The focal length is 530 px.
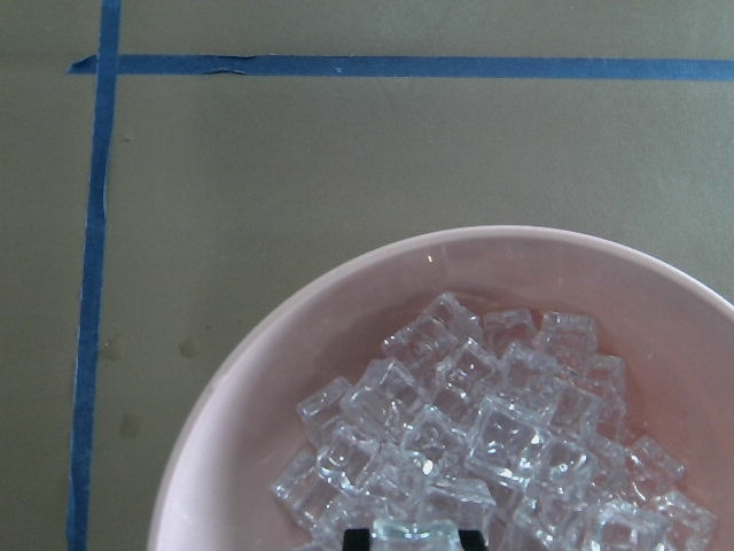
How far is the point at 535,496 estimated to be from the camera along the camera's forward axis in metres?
0.197

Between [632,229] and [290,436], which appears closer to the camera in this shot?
[290,436]

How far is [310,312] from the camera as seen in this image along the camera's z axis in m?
0.163

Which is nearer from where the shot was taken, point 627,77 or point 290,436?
point 290,436

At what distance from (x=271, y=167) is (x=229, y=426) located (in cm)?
13.3

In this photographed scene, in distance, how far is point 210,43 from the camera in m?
0.262

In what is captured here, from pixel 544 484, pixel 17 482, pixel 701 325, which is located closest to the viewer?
pixel 701 325

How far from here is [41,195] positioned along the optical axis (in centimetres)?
25.8

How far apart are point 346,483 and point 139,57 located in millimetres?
223

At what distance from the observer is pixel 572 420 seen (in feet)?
0.661

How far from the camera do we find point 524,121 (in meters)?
0.257

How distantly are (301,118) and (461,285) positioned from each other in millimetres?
123

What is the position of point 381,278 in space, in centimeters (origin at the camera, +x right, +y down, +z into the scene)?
(0.4, 0.1, 16.7)

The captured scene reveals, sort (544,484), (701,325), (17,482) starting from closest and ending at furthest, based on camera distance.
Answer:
(701,325) → (544,484) → (17,482)

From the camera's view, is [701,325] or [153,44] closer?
[701,325]

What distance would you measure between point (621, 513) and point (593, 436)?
0.029m

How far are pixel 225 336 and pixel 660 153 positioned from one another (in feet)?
0.742

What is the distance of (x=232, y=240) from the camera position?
0.839ft

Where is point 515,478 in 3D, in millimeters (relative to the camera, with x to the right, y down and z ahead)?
(55, 76, 198)

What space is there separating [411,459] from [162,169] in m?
0.178

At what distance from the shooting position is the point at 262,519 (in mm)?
208

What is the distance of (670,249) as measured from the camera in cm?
25.1

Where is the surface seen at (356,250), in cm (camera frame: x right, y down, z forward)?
(-0.6, -1.1, 25.5)
